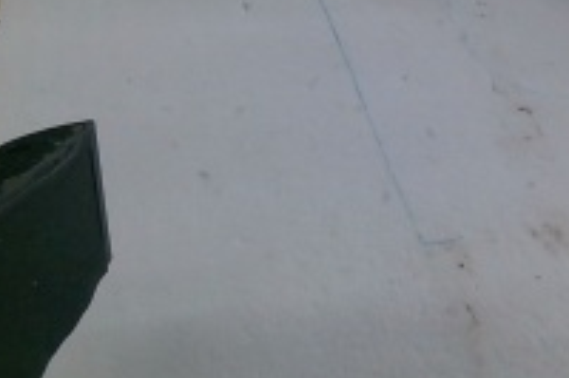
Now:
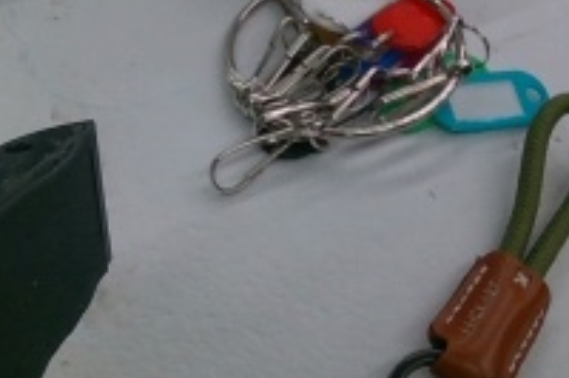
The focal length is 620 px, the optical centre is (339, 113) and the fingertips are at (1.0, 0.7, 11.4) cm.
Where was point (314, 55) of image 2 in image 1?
out of view
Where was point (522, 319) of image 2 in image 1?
out of view
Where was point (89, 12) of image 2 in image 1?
[508, 16]
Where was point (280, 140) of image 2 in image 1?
out of view
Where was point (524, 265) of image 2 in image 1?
out of view
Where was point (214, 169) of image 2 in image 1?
out of view
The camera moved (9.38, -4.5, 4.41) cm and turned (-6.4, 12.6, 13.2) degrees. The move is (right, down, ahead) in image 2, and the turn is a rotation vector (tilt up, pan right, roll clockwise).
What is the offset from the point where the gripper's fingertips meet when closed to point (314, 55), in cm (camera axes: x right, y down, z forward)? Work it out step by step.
In image 1: out of view, so can't triangulate
Depth ≈ 20.9 cm
Right of the camera = (x − centre x) × depth ÷ focal length = (314 − 339) × 20.9 ÷ 620 = -0.8 cm
Down from the camera = (y − centre y) × depth ÷ focal length = (55 − 113) × 20.9 ÷ 620 = -2.0 cm
Offset = (right, down, depth) − fingertips = (-0.8, -2.0, 20.9) − (1.0, 0.7, 11.4) = (-1.8, -2.7, 9.5) cm
Would closing now pinch that exact spot? no
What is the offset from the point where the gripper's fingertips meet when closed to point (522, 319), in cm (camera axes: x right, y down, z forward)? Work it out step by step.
In image 1: out of view, so can't triangulate
Depth ≈ 16.3 cm
Right of the camera = (x − centre x) × depth ÷ focal length = (522 − 339) × 16.3 ÷ 620 = 4.8 cm
Down from the camera = (y − centre y) × depth ÷ focal length = (319 − 113) × 16.3 ÷ 620 = 5.4 cm
Offset = (right, down, depth) − fingertips = (4.8, 5.4, 16.3) − (1.0, 0.7, 11.4) = (3.8, 4.7, 4.9) cm
Would closing now pinch that exact spot? no
